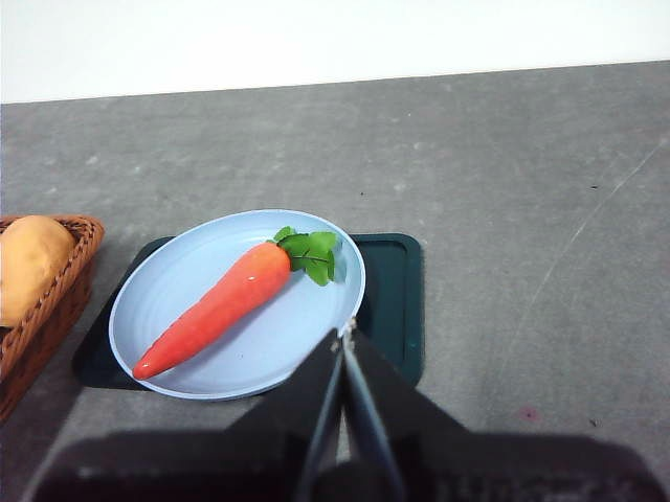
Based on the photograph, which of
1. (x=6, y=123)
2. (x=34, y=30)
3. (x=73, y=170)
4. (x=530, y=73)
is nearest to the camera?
(x=73, y=170)

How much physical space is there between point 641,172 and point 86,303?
1.755ft

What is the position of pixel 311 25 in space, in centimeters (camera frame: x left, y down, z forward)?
(4.4, -31.2, 65.9)

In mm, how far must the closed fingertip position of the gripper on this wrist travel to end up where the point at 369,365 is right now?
20

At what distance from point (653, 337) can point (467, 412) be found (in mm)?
144

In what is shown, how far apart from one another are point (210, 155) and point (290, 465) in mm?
580

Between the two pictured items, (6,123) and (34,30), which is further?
(6,123)

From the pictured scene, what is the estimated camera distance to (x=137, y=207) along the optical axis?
53.0cm

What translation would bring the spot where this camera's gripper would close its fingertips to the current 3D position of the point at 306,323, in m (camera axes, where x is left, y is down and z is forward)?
(0.030, 0.028, 0.242)

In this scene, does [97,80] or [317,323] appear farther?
[97,80]

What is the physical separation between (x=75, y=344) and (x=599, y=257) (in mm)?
434

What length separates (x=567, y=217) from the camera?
0.43 metres

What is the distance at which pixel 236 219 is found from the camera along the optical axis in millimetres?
438

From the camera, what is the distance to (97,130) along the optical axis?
27.28 inches

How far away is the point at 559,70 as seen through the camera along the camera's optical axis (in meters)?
0.66

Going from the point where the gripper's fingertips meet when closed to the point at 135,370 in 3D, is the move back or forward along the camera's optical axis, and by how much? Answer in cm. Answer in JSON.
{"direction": "forward", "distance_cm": 18.3}

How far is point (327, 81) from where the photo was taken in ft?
2.33

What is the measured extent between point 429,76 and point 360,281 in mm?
452

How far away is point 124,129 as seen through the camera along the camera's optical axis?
26.99 inches

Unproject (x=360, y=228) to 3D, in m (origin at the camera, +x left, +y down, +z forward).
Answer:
(-0.017, -0.020, 0.455)

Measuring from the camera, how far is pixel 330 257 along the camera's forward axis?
1.258 ft

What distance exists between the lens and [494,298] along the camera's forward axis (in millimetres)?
370

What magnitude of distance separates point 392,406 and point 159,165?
576 mm

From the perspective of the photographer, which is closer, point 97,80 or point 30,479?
point 30,479

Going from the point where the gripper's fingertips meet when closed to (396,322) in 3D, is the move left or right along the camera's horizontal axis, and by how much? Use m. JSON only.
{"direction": "right", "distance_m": 0.039}

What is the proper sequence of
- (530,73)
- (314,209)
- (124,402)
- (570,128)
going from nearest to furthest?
(124,402) → (314,209) → (570,128) → (530,73)

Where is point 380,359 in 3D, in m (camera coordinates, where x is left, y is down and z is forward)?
(-0.008, 0.025, 0.108)
